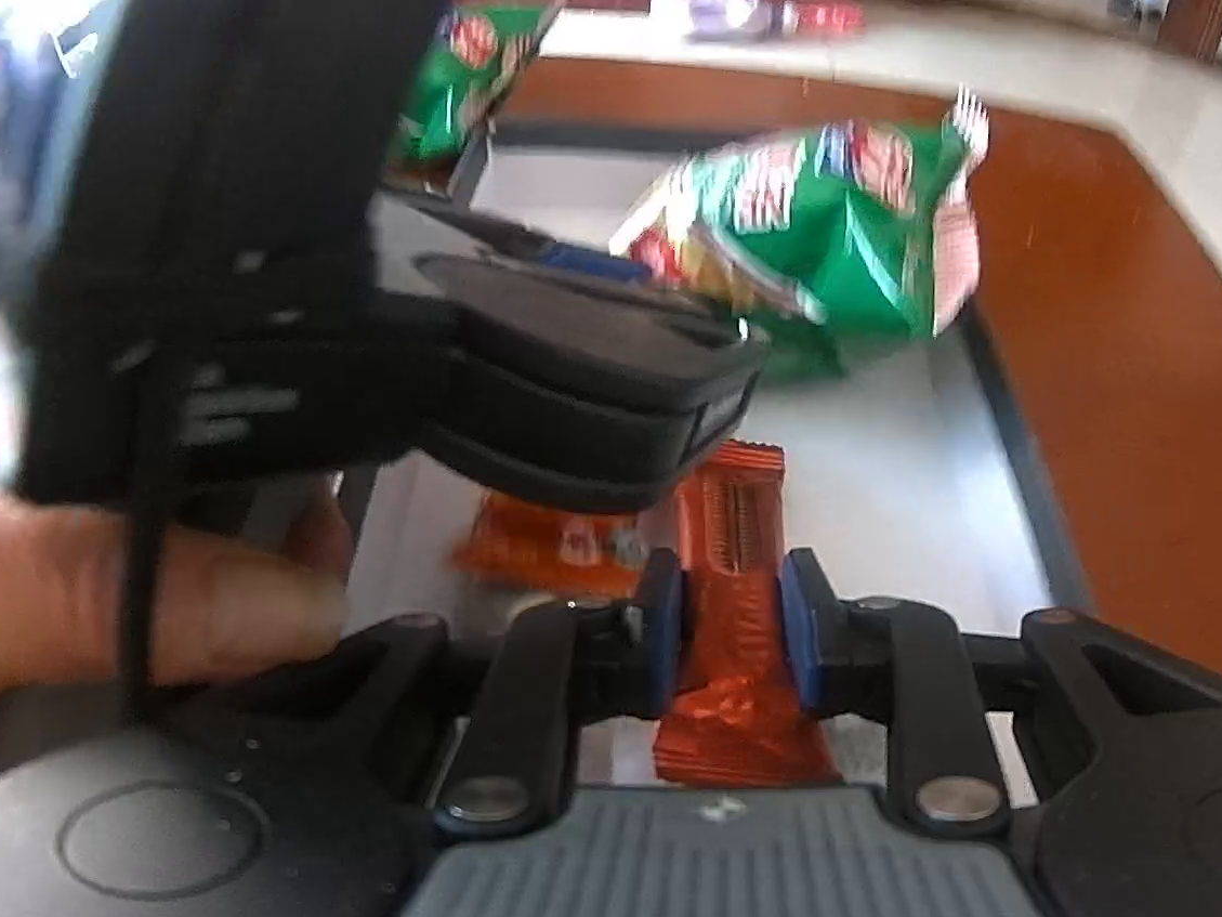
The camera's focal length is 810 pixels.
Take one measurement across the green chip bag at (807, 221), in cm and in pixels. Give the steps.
Actual span ≈ 7.7 cm
Endpoints: (788, 133), (841, 372)
Span in pixels = sqrt((841 - 788)^2 + (372 - 133)^2) = 245 px
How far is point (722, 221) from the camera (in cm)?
23.1
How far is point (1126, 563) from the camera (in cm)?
23.1
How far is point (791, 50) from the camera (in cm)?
169.4
